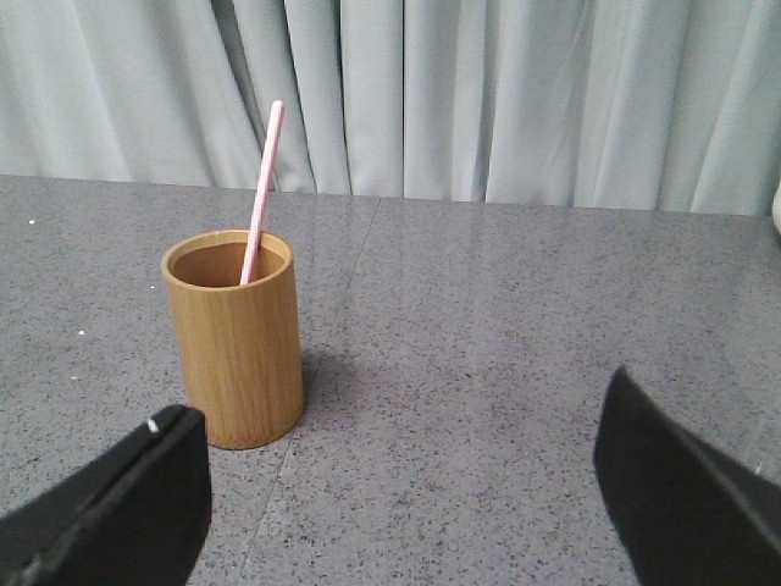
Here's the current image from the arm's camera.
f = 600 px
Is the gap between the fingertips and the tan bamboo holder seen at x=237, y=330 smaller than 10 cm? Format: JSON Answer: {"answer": false}
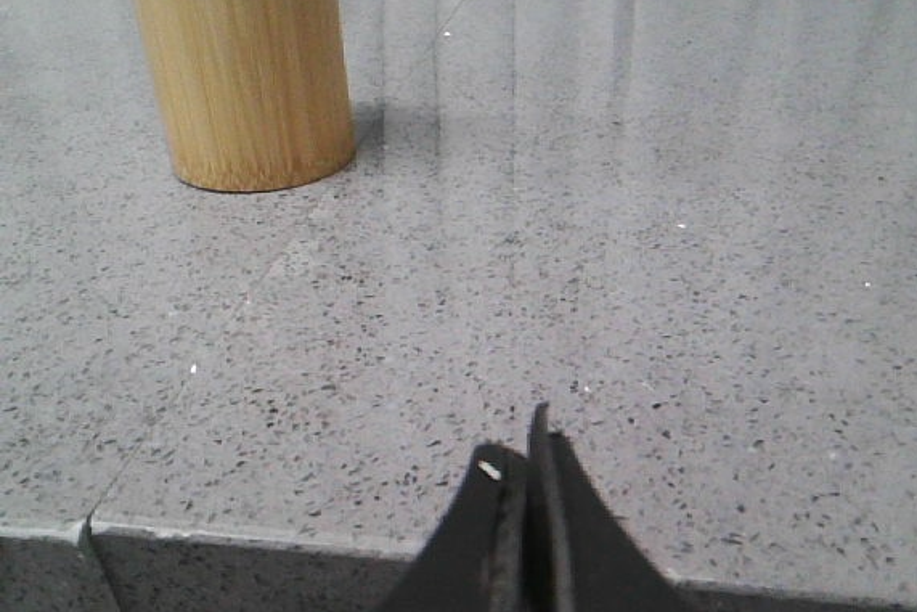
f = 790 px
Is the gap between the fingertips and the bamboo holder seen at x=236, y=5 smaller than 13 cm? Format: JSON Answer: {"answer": false}
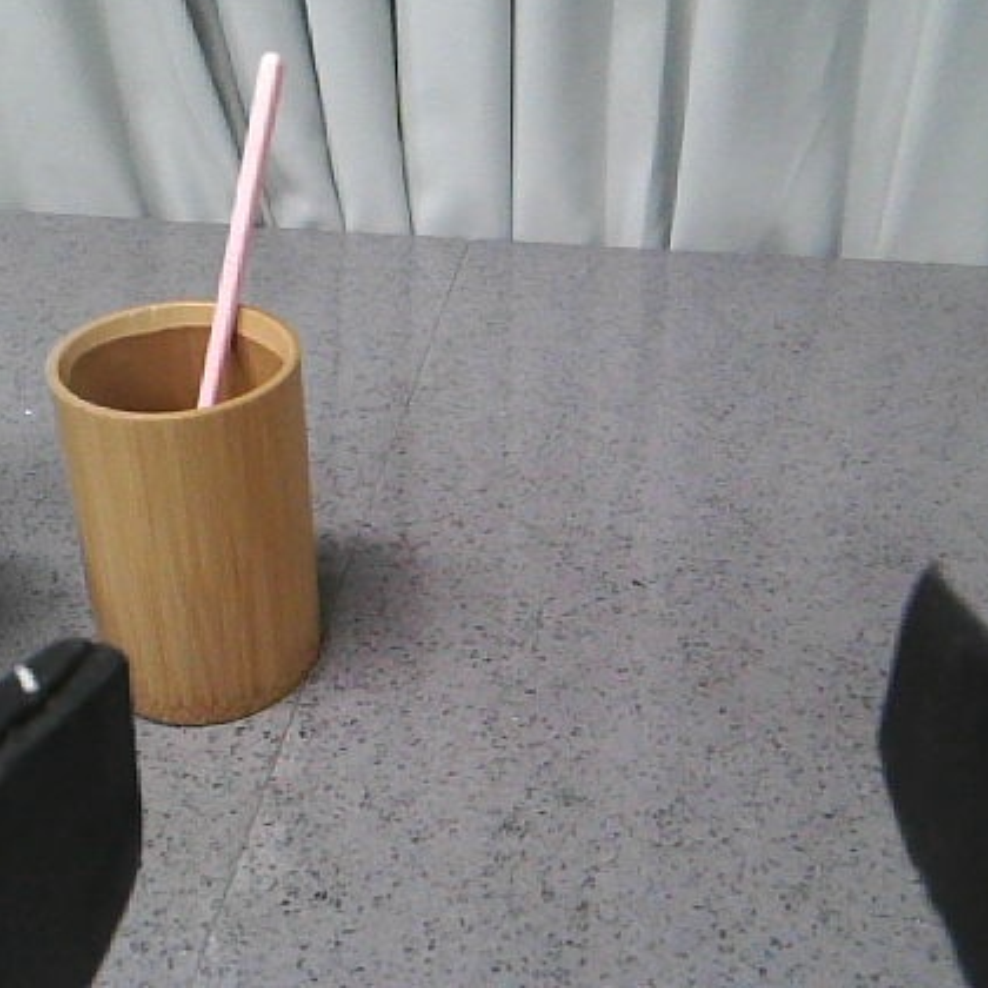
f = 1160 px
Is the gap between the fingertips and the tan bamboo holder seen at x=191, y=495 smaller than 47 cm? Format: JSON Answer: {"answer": true}
